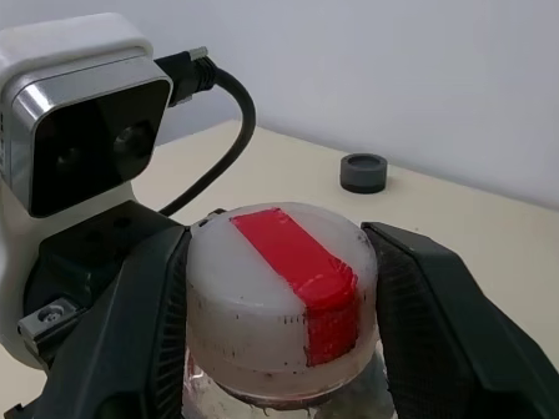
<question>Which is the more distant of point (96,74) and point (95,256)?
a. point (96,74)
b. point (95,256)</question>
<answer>b.</answer>
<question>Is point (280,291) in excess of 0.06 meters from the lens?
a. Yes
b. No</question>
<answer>a.</answer>
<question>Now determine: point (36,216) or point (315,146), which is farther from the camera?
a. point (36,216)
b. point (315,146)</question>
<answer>b.</answer>
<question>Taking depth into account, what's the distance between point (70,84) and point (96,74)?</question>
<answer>0.008 meters</answer>
